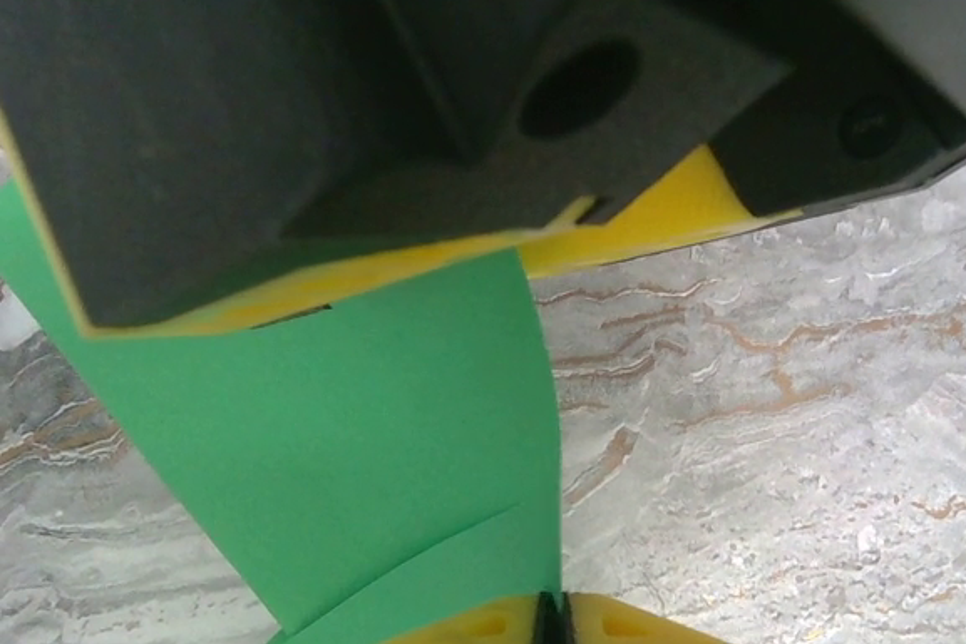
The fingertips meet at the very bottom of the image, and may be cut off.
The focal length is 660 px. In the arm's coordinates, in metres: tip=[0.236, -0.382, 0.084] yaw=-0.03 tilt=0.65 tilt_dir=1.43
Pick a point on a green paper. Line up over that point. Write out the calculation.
Green paper: at (328, 442)
Where the gripper would land: (532, 579)
Error right in the image ≈ -0.045 m
Error up in the image ≈ 0.031 m
Image right, in the arm's axes = (cos(yaw), sin(yaw)) = (cos(-0.03), sin(-0.03)) = (1.000, -0.030)
Image up, in the arm's axes = (-sin(yaw), cos(yaw)) = (0.030, 1.000)
Move = error right × image right + error up × image up = -0.045 × (1.000, -0.030) + 0.031 × (0.030, 1.000) = (-0.044, 0.032) m
New position = tip + move = (0.236, -0.382) + (-0.044, 0.032) = (0.192, -0.350) m
Length of the move = √((-0.044)² + 0.032²) = 0.054 m
Already lined up (within 0.02 m)? 0.054 ≥ 0.02, so no
